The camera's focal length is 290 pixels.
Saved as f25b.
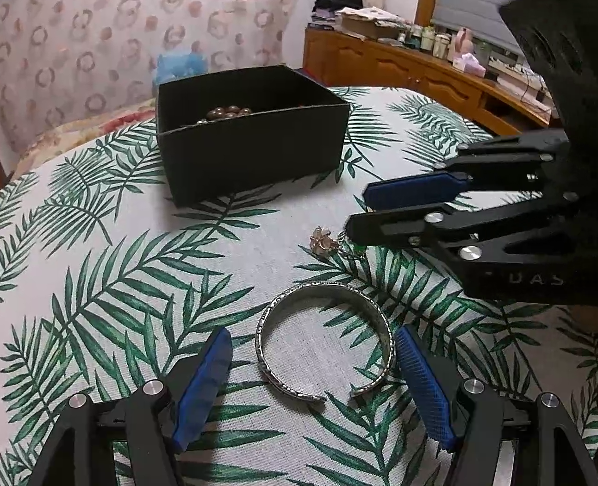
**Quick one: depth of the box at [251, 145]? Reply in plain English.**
Somewhere near 16.9 cm.

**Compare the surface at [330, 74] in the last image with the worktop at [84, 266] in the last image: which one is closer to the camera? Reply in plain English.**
The worktop at [84, 266] in the last image, I think.

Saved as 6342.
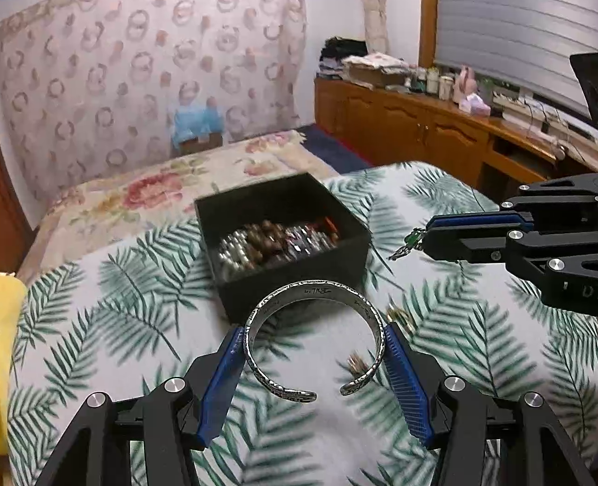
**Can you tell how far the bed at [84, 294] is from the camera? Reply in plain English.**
The depth is 24.8 cm.

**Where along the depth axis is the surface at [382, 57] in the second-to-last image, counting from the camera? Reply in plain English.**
It's roughly 134.2 cm from the lens.

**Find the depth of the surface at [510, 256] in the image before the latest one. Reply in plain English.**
I'd say 7.1 cm.

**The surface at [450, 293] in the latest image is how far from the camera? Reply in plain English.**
That's 24.2 cm.

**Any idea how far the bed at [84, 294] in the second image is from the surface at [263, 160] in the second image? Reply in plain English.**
Close to 105.5 cm.

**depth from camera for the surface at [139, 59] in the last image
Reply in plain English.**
138.6 cm.

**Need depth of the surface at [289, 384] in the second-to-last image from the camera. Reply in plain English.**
I'd say 11.1 cm.

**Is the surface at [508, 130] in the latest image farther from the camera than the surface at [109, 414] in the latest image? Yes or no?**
yes

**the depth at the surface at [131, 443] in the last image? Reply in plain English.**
It's about 13.9 cm away.

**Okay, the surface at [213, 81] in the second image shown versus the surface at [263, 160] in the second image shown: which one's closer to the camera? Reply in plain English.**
The surface at [263, 160] in the second image shown.

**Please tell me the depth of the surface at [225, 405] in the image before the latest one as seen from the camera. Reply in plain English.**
I'd estimate 10.2 cm.

